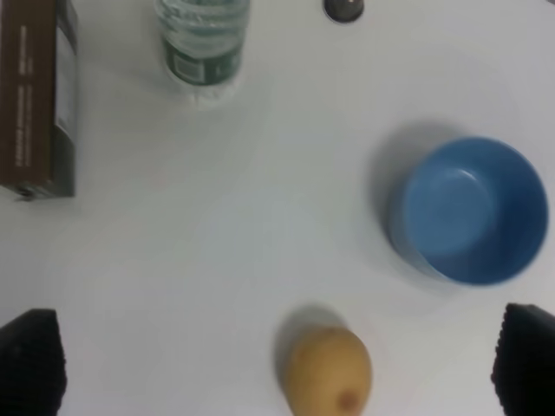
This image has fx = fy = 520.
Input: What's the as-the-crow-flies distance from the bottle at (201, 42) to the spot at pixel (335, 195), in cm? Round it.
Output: 16cm.
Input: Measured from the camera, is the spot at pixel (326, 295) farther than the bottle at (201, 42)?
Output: Yes.
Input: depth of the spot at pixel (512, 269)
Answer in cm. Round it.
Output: 38cm.
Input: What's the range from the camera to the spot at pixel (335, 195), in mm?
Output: 421mm.
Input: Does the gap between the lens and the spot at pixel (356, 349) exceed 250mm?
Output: Yes.
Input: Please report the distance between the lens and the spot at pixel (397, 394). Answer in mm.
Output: 405mm.
